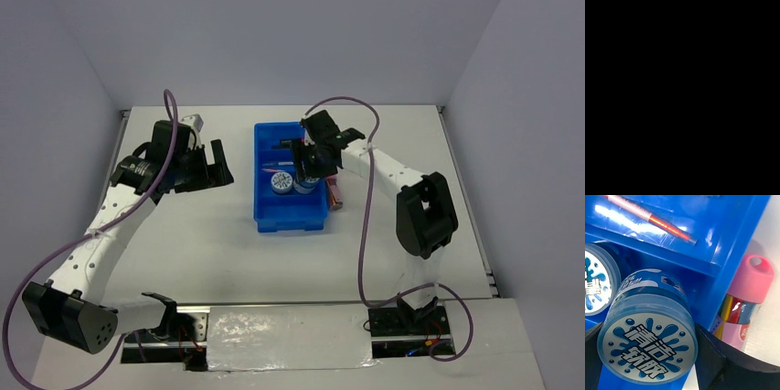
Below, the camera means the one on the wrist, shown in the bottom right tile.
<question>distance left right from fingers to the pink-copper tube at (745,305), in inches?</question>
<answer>Right by 3.6 inches.</answer>
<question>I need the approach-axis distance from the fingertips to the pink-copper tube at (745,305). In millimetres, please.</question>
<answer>37 millimetres.</answer>
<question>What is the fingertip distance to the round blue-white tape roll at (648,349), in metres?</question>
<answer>0.036 metres.</answer>
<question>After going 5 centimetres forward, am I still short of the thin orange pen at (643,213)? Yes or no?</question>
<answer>Yes.</answer>
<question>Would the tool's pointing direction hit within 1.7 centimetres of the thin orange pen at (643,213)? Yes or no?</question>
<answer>No.</answer>
